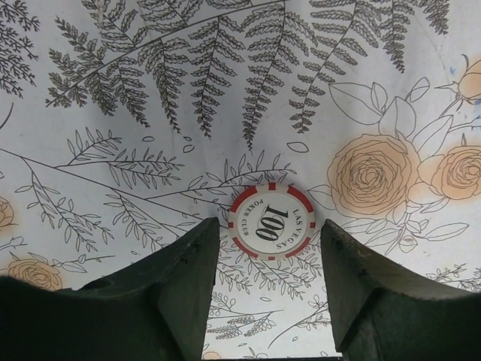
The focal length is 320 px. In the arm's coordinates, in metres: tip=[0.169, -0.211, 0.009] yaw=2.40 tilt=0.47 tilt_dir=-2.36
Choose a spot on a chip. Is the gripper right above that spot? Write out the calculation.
Chip: at (272, 216)
Where the gripper would land: (268, 222)
Offset right in the image ≈ 0.002 m
Offset up in the image ≈ 0.003 m
Image right, in the arm's axes = (cos(yaw), sin(yaw)) = (cos(2.40), sin(2.40)) = (-0.737, 0.675)
Image up, in the arm's axes = (-sin(yaw), cos(yaw)) = (-0.675, -0.737)
Move = offset right * image right + offset up * image up = 0.002 * (-0.737, 0.675) + 0.003 * (-0.675, -0.737) = (-0.003, -0.001) m
Goal = tip + move = (0.169, -0.211) + (-0.003, -0.001) = (0.166, -0.212) m
Length of the move = sqrt((-0.003)^2 + (-0.001)^2) = 0.003 m
Lined up (within 0.02 m)? 0.003 < 0.02, so yes
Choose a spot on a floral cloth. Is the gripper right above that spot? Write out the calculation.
Floral cloth: at (139, 105)
Where the gripper would land: (268, 222)
Offset right in the image ≈ -0.051 m
Offset up in the image ≈ 0.053 m
Image right, in the arm's axes = (cos(yaw), sin(yaw)) = (cos(2.40), sin(2.40)) = (-0.737, 0.675)
Image up, in the arm's axes = (-sin(yaw), cos(yaw)) = (-0.675, -0.737)
Move = offset right * image right + offset up * image up = -0.051 * (-0.737, 0.675) + 0.053 * (-0.675, -0.737) = (0.002, -0.073) m
Goal = tip + move = (0.169, -0.211) + (0.002, -0.073) = (0.171, -0.284) m
Length of the move = sqrt(0.002^2 + (-0.073)^2) = 0.073 m
Lined up (within 0.02 m)? 0.073 >= 0.02, so no
